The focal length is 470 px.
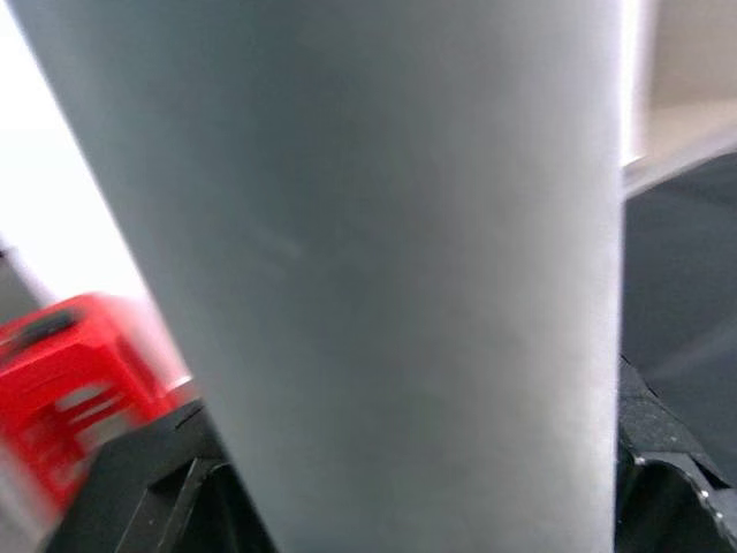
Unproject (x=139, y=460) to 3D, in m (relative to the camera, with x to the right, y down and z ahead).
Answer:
(-0.031, 0.026, 0.063)

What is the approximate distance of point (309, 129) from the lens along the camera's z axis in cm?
3.9

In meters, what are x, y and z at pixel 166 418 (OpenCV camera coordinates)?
(-0.032, 0.023, 0.073)

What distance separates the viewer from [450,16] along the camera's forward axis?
3.7 cm

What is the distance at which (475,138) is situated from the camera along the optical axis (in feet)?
0.13

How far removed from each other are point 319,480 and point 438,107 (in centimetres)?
4.3

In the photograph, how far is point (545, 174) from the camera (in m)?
0.04

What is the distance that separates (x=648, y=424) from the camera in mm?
64

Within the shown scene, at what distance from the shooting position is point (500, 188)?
0.136ft

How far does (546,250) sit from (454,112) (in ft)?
0.05

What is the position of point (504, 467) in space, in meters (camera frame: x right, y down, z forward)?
(0.016, 0.022, 0.053)

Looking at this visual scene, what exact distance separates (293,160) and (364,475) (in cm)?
3.6

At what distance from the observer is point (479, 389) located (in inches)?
1.91

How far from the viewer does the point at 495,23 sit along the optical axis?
38 mm

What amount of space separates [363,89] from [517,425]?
3.8cm

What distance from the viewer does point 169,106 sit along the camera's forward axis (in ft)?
0.13

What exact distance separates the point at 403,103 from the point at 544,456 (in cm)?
4.1

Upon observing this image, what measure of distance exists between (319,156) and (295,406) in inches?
1.04
